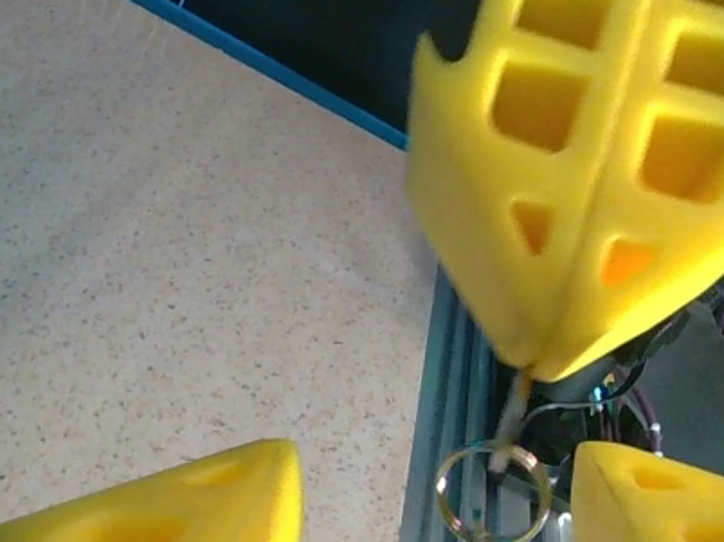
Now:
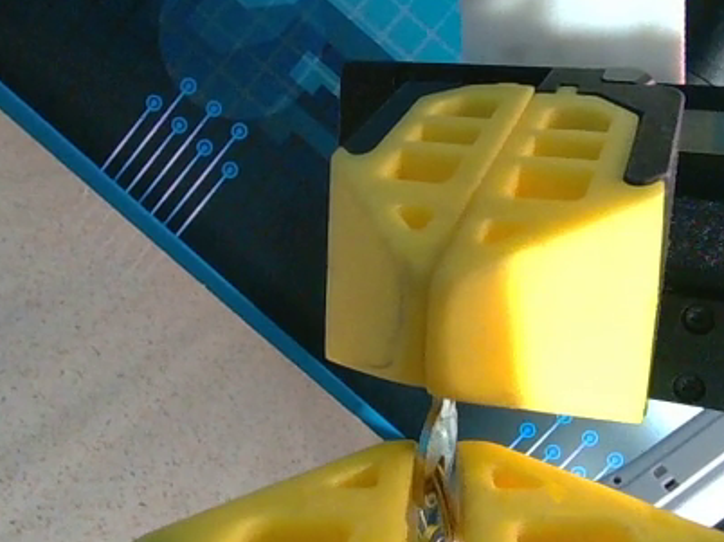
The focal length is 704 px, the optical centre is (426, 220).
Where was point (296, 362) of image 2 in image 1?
[335, 111]
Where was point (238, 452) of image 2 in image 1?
[293, 201]
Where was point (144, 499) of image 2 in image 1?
[209, 255]
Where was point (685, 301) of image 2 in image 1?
moved
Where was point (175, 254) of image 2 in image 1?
[185, 25]
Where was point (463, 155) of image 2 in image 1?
moved
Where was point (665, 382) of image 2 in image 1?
moved
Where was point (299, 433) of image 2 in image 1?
[351, 175]
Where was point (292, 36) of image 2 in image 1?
out of view
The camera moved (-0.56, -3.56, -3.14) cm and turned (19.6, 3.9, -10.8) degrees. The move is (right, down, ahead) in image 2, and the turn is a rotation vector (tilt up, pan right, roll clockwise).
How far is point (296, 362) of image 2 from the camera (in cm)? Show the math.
In image 1: (335, 111)
Lens distortion: small
With the camera's turn undone = (335, 111) rotated by (-19.6, -3.9, 10.8) degrees = (285, 333)
Disparity in y = 333 - 362 = -29 px
Pixels from centre = 333 - 220 = 113 px
Depth = (focal length * move down - pixels from centre * move ahead) / disparity = (704 * (-3.56) - 113 * (-3.14)) / (-29) = (-2506.24 - (-354.82)) / (-29) = -2151.42 / (-29) = 74.2 cm
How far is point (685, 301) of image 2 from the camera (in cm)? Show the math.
In image 1: it moved, so can't triangulate
Depth by eye: about 14.5 cm
